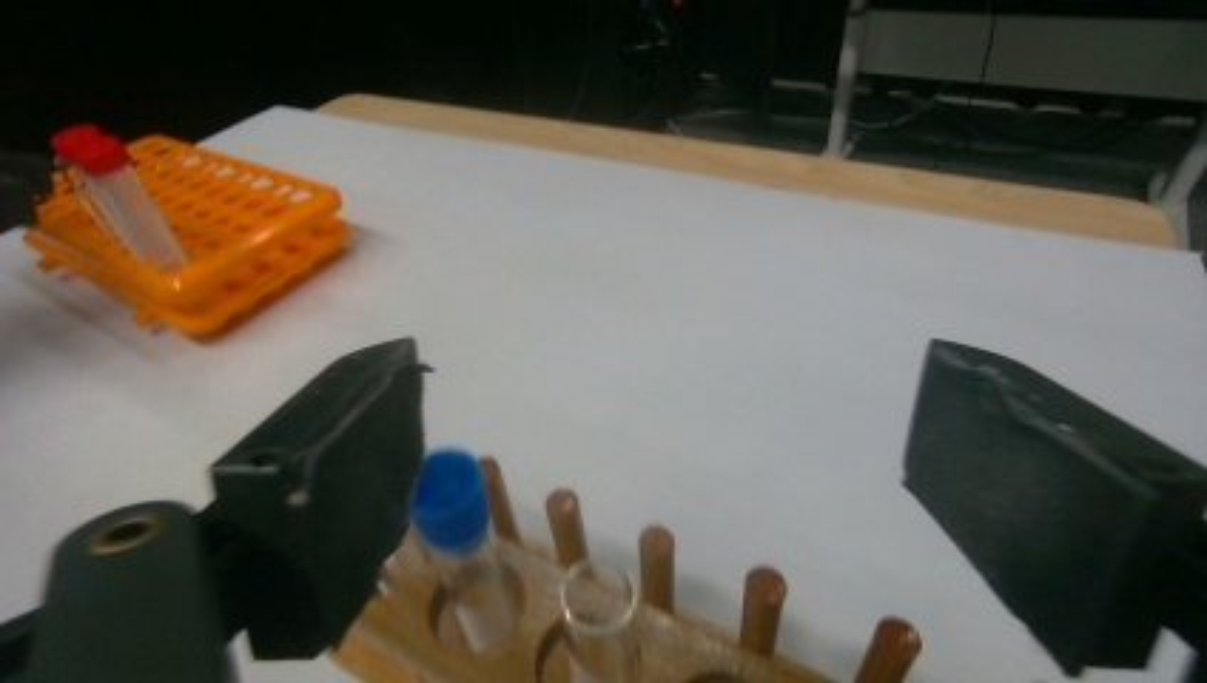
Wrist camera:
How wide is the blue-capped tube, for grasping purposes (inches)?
0.5 inches
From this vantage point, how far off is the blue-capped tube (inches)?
4.7 inches
